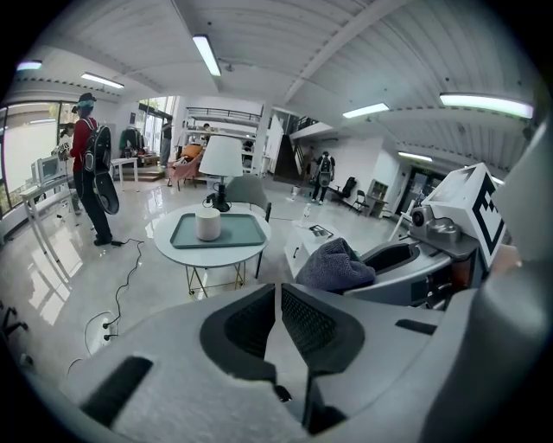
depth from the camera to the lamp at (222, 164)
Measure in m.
about 0.508 meters

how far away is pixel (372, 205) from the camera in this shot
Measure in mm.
about 3791 millimeters

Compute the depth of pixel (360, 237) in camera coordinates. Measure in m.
about 2.449 meters

